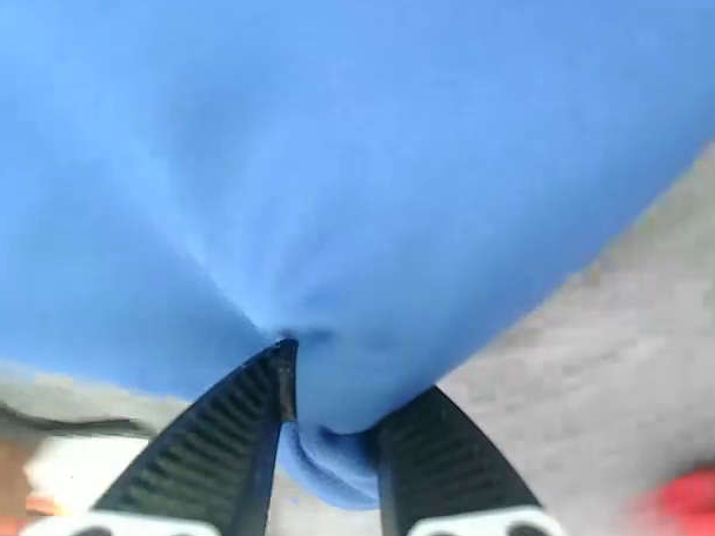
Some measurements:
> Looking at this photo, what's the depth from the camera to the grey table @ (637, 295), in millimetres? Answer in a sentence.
From the lens, the grey table @ (637, 295) is about 130 mm away.
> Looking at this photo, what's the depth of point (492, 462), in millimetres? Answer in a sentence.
From the lens, point (492, 462) is about 91 mm away.
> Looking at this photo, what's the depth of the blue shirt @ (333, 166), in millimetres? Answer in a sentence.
From the lens, the blue shirt @ (333, 166) is about 117 mm away.
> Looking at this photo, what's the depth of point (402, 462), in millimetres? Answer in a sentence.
From the lens, point (402, 462) is about 93 mm away.
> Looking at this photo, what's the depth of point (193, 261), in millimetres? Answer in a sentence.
From the lens, point (193, 261) is about 142 mm away.
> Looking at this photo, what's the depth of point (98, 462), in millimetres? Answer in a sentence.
From the lens, point (98, 462) is about 233 mm away.
